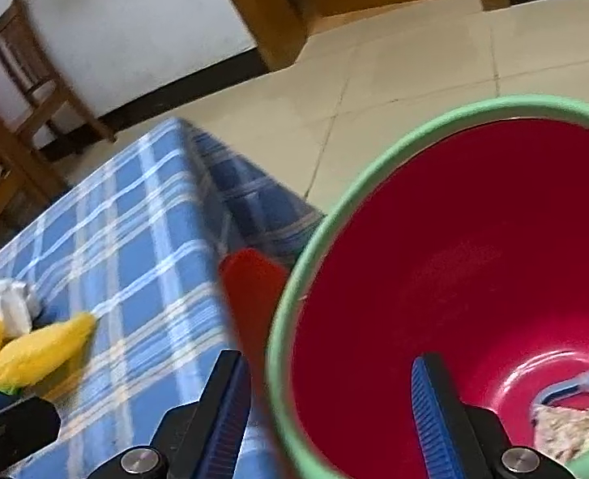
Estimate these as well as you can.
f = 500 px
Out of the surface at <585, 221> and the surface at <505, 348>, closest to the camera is the surface at <585, 221>.
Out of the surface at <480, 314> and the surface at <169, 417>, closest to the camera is the surface at <169, 417>.
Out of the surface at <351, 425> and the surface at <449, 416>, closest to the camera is the surface at <449, 416>.
